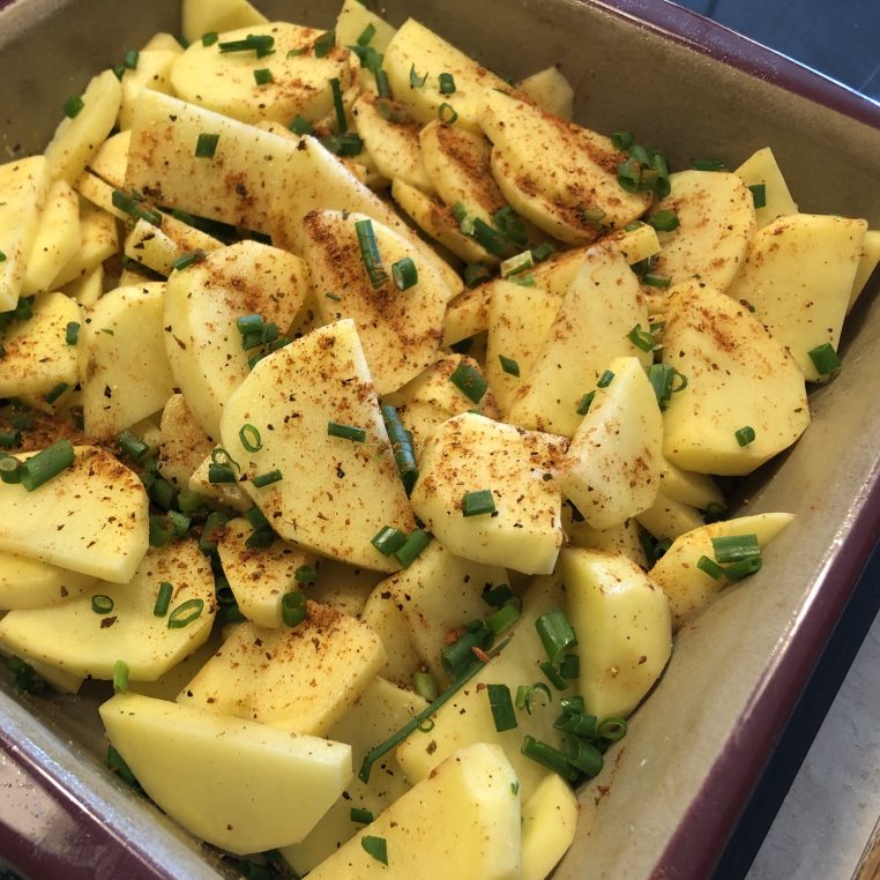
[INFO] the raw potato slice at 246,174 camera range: 0.303 metres.
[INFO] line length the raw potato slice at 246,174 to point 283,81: 0.036 metres.
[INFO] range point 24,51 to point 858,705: 0.241 metres.
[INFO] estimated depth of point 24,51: 0.322 metres.
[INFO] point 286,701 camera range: 0.256 metres.
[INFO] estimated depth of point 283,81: 0.325 metres.
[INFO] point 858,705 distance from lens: 0.301 metres.
